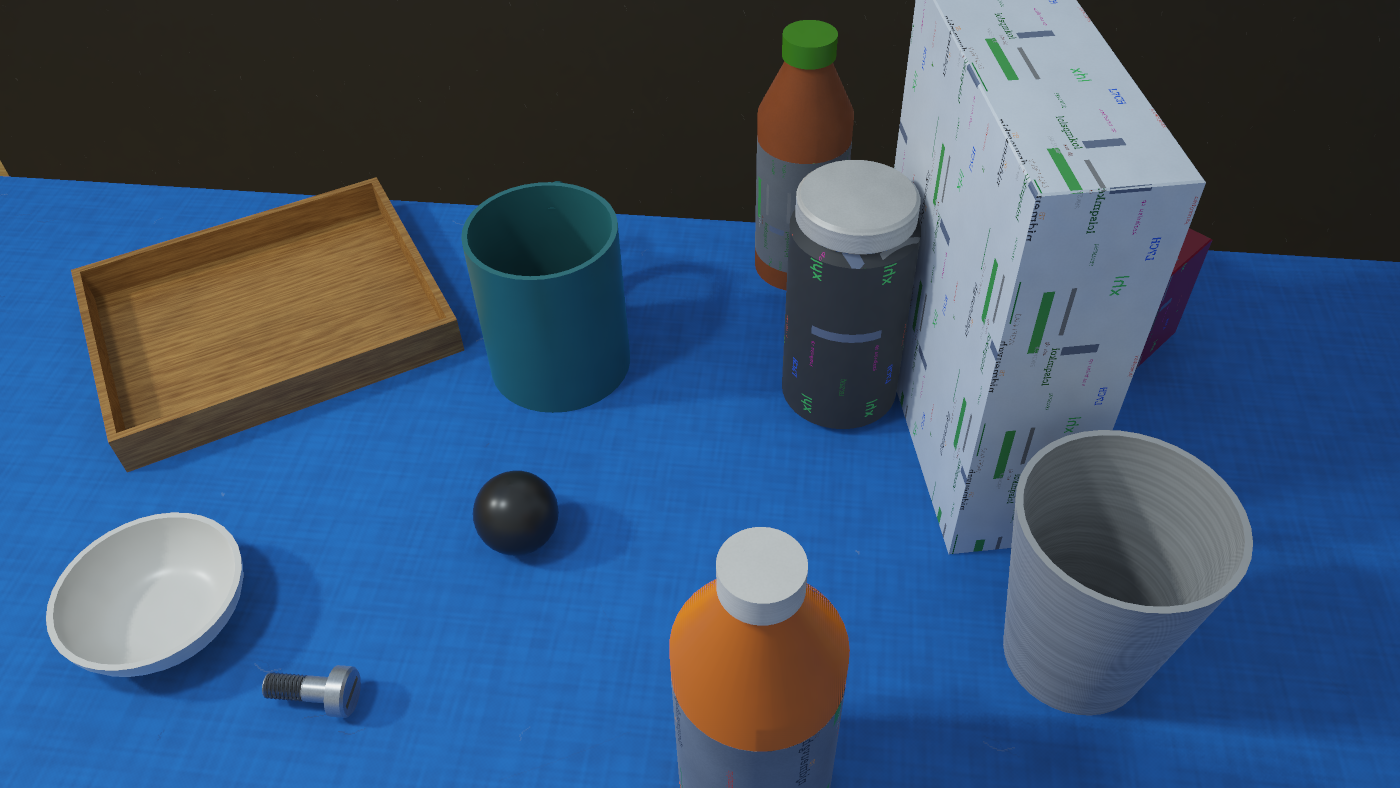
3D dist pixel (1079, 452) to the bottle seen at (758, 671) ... 19 cm
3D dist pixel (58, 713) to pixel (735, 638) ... 35 cm
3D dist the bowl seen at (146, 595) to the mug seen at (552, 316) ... 24 cm
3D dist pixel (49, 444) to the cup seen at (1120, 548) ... 58 cm
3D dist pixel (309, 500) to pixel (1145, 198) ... 44 cm
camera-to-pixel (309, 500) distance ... 60 cm
